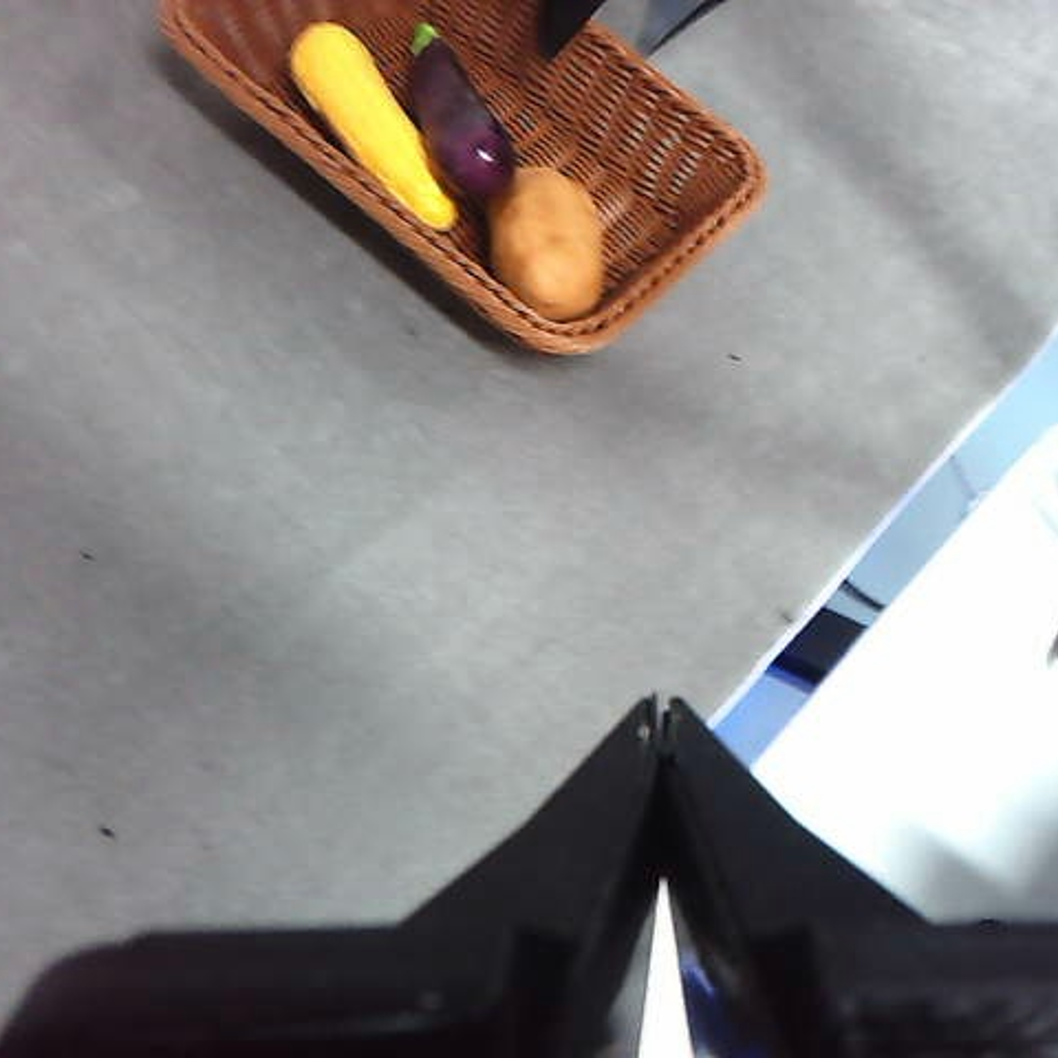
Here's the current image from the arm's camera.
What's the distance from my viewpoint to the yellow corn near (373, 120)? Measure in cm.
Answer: About 52.2 cm.
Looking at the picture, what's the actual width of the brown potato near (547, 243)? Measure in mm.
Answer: About 60 mm.
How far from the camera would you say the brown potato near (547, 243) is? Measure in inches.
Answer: About 20.2 in.
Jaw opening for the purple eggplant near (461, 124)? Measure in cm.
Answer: About 3.7 cm.
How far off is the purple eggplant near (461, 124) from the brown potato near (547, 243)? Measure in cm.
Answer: About 7.6 cm.
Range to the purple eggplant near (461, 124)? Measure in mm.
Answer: About 517 mm.
